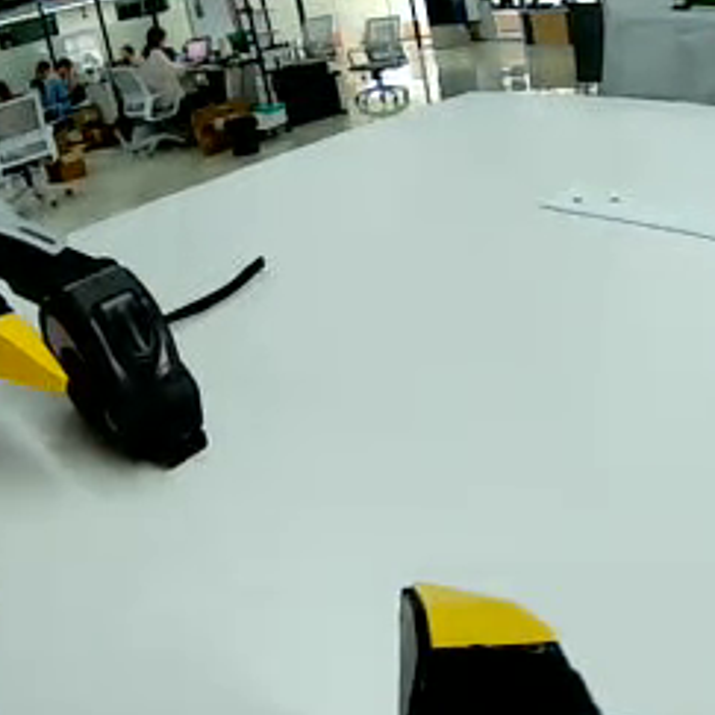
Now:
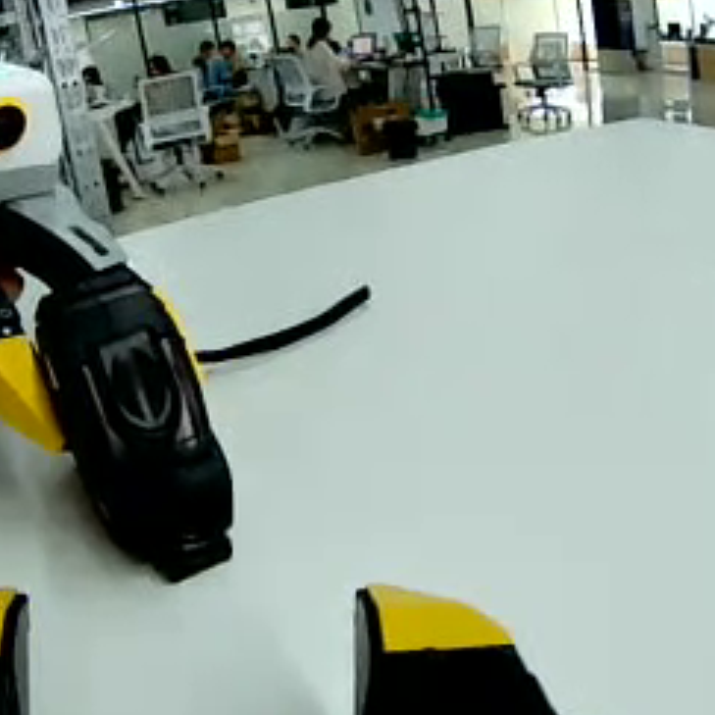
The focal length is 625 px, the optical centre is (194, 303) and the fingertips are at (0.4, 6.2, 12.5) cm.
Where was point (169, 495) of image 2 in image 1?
[159, 406]
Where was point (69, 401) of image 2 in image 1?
[77, 358]
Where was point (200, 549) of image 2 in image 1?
[185, 440]
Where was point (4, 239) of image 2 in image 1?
out of view
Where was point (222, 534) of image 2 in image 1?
[196, 429]
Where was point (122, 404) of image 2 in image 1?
[123, 341]
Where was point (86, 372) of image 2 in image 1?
[93, 323]
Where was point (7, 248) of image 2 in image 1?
out of view
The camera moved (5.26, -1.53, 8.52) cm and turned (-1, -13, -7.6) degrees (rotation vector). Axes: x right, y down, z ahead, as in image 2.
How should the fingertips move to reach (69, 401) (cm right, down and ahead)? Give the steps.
In image 1: (77, 358)
Lens distortion: small
With the camera's turn undone = (77, 358) rotated by (1, 13, 7.6) degrees = (214, 340)
Parallax in x = 214 - 69 = 145 px
Pixels from centre = 214 - 194 = 20 px
Depth = (focal length * move right - pixels from centre * move ahead) / parallax = (625 * 5.26 - 20 * 8.52) / 145 = (3287.5 - 170.4) / 145 = 3117.1 / 145 = 21.5 cm
Right of the camera ~ -4.4 cm
Down from the camera ~ 3.5 cm
Offset = (right, down, depth) - fingertips = (-4.4, 3.5, 21.5) - (0.4, 6.2, 12.5) = (-4.8, -2.7, 9.0) cm
Between the fingers? no
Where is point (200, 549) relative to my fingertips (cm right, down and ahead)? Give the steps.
In image 1: (185, 440)
Lens distortion: small
With the camera's turn undone = (185, 440) rotated by (1, 13, 7.6) degrees = (310, 438)
Parallax in y = 438 - 549 = -111 px
Pixels from centre = 438 - 303 = 135 px
Depth = (focal length * move down - pixels from centre * move ahead) / parallax = (625 * (-1.53) - 135 * 8.52) / (-111) = (-956.25 - 1150.2) / (-111) = -2106.45 / (-111) = 19.0 cm
Right of the camera ~ 0.2 cm
Down from the camera ~ 7.9 cm
Offset = (right, down, depth) - fingertips = (0.2, 7.9, 19.0) - (0.4, 6.2, 12.5) = (-0.2, 1.7, 6.5) cm
Between the fingers? no
